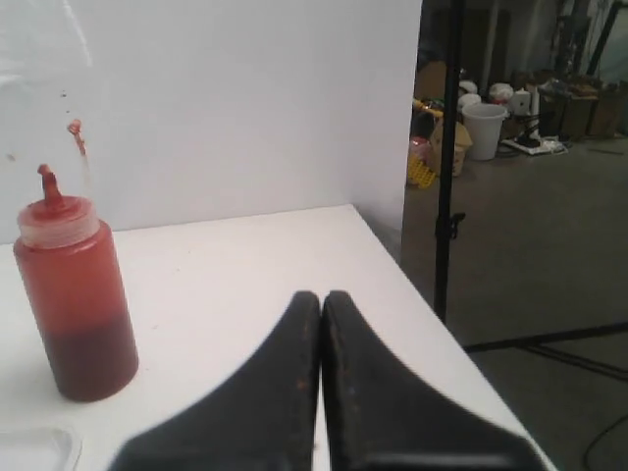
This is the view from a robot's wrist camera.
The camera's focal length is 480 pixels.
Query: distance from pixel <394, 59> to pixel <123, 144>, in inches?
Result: 15.4 inches.
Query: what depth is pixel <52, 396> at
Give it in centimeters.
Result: 43.4 centimeters.
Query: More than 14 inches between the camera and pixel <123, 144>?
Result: Yes.
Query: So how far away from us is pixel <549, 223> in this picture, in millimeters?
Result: 2402 millimeters.
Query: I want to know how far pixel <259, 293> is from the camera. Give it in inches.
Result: 22.5 inches.
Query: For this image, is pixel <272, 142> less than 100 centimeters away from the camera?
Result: Yes.
